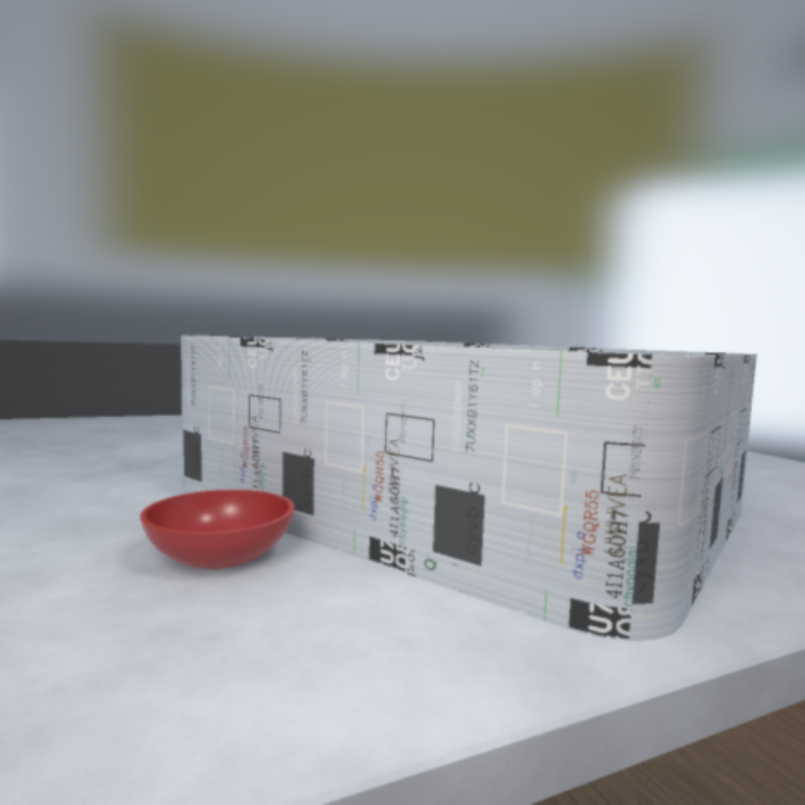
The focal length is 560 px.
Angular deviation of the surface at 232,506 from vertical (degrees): 26°
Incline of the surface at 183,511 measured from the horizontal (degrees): 66°
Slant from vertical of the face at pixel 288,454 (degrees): 0°
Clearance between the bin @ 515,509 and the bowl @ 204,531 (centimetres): 1.0 centimeters
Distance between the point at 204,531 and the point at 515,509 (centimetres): 20.1 centimeters
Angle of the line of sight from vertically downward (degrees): 83°
